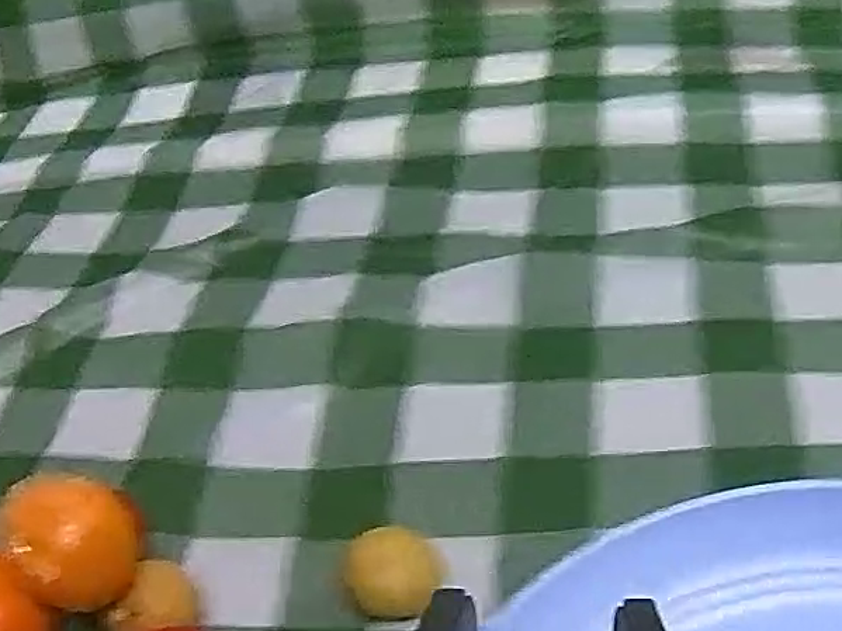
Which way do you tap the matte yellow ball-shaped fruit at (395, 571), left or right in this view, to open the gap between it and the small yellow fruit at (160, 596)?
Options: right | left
right
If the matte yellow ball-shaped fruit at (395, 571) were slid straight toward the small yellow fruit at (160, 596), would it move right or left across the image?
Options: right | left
left
